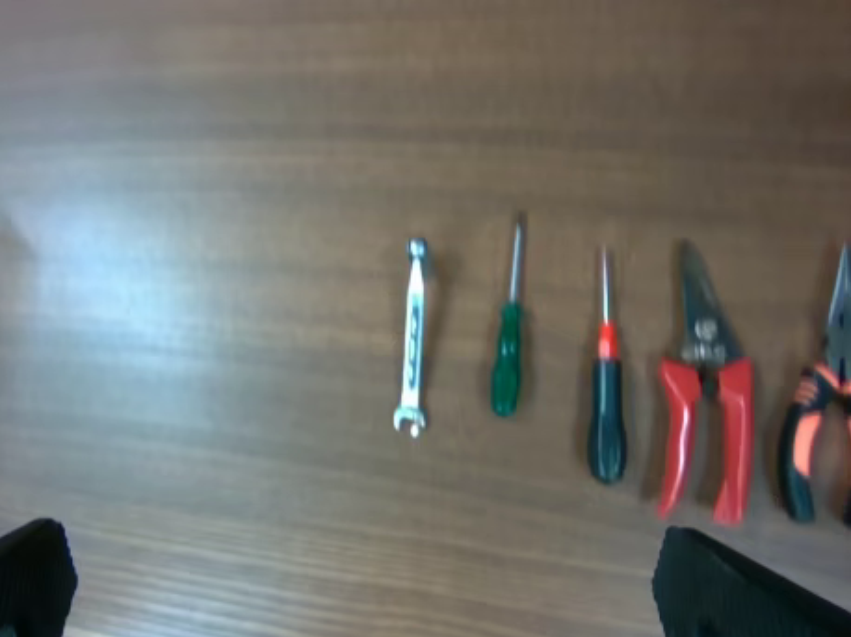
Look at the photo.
### distance left right from fingers to the pliers at (712, 370)? A rough figure will do.
Right by 211 mm.

### How far should the hand move laterally to line up with the wrench? A rough figure will do.
Right by 28 mm.

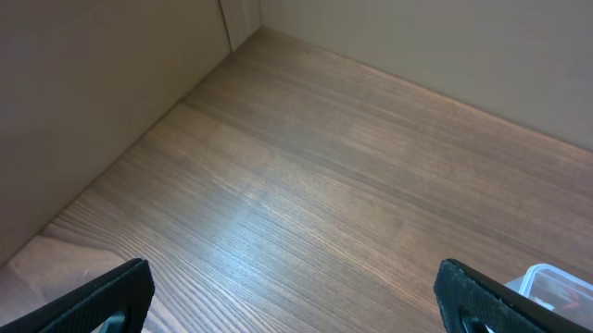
### distance left right from fingers to the container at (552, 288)? A rough figure will do.
Right by 296 mm.

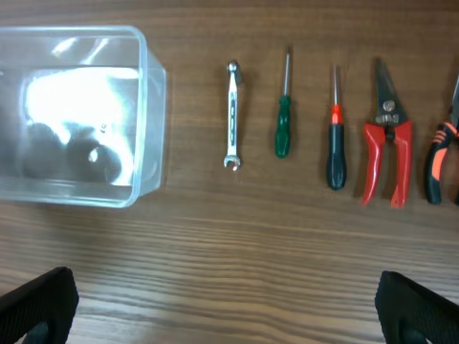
### distance left right from fingers to the container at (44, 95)? A rough figure will do.
Left by 259 mm.

